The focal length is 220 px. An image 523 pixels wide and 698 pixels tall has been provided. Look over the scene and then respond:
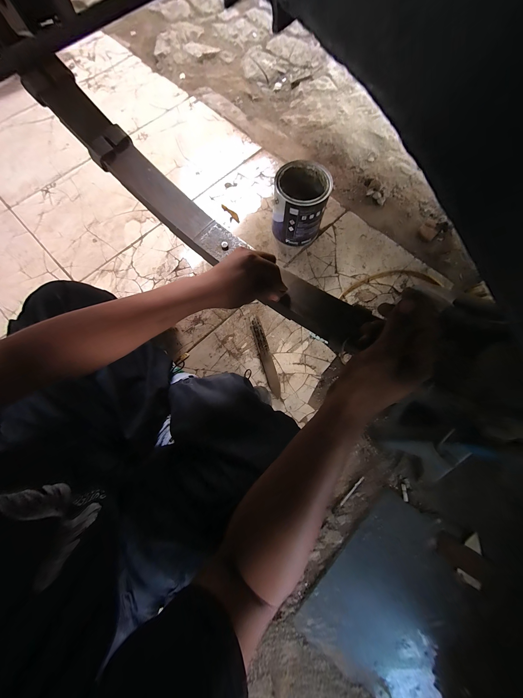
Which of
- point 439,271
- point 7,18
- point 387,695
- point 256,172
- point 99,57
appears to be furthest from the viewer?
point 99,57

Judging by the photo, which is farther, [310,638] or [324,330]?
[310,638]

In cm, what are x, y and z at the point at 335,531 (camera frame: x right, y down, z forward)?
(16.3, 39.9, 49.0)

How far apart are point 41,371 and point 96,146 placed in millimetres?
380

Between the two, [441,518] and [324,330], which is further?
[441,518]

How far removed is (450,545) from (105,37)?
198.0 cm

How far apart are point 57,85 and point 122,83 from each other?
2.625 ft

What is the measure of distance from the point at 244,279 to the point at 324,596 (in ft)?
2.05

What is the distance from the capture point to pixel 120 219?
70.3 cm

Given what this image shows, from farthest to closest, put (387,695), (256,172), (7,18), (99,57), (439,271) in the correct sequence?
(99,57)
(256,172)
(439,271)
(387,695)
(7,18)

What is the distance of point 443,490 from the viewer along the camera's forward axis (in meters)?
0.52

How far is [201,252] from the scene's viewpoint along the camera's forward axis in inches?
16.61

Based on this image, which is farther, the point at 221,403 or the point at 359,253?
the point at 359,253

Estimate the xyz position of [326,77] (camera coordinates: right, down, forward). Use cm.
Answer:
(24.4, -101.8, 84.1)

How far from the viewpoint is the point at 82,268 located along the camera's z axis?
0.67 metres

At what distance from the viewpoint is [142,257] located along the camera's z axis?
2.237ft

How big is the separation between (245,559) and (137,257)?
2.481 ft

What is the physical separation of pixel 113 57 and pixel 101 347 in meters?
1.35

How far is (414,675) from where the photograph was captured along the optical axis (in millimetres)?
398

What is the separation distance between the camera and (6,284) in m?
0.65

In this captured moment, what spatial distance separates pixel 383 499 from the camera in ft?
1.68

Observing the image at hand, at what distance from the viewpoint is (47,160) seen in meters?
0.75

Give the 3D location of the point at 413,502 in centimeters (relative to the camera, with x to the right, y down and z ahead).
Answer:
(33.9, 34.2, 49.9)
